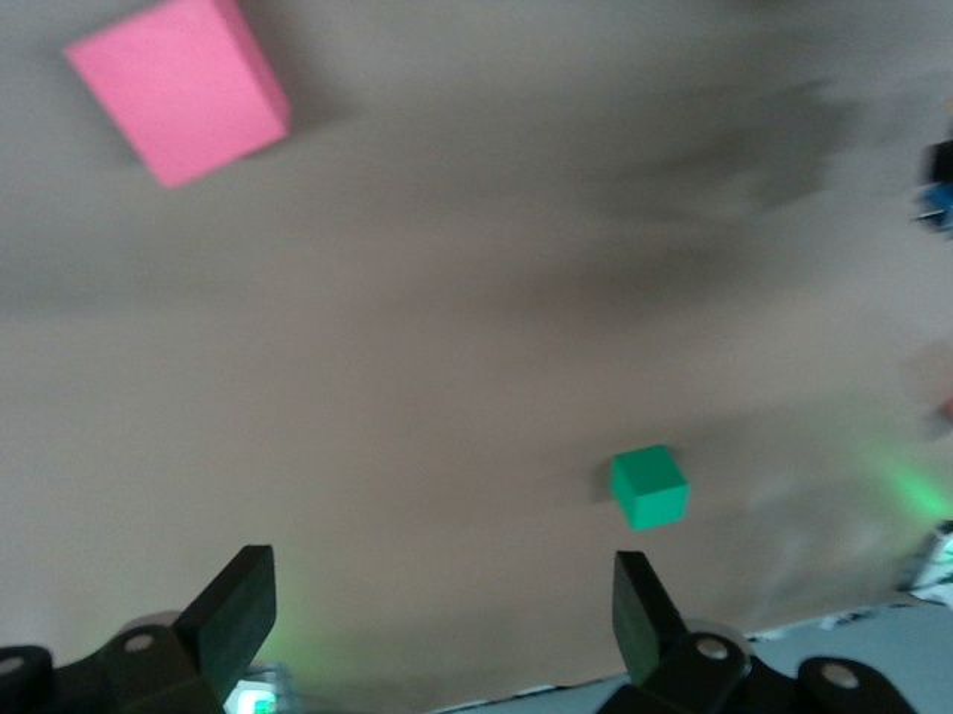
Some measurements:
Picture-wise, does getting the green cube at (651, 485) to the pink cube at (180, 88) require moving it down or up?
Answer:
up
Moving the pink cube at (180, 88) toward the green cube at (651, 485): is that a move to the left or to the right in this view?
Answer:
right
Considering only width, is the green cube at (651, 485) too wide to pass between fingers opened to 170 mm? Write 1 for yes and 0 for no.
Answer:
0
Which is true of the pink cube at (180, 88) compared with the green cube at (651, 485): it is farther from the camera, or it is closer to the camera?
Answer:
closer
